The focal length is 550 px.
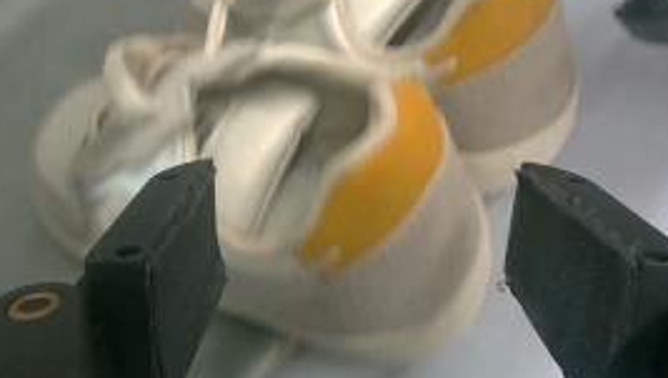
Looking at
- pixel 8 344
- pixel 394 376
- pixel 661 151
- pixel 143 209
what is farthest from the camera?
pixel 661 151

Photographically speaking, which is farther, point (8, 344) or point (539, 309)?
point (539, 309)

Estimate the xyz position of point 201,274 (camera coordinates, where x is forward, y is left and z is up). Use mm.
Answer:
(89, 22, -14)

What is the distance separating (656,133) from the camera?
19.3cm

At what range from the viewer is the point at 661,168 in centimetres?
18.6

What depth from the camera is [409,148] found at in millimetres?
106

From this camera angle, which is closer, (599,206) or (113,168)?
(599,206)

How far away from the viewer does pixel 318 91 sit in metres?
0.139

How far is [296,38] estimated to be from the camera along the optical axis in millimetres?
147

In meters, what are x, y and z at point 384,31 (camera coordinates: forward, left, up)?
(0.157, -0.014, 0.046)

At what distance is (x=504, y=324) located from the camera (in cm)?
16.5

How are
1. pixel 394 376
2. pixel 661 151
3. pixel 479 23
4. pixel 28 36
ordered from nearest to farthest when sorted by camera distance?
1. pixel 479 23
2. pixel 394 376
3. pixel 661 151
4. pixel 28 36

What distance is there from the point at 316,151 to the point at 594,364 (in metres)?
0.087

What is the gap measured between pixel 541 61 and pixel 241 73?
76mm

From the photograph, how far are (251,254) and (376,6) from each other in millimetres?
85

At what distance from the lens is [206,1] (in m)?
0.134

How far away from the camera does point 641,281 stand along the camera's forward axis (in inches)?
2.73

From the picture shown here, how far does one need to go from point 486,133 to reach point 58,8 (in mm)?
228

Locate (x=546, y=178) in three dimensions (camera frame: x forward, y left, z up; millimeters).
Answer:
(90, -35, 2)

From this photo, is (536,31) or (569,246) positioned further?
(536,31)

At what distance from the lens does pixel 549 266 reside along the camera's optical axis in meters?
0.087

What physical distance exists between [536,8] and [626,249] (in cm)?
7.8
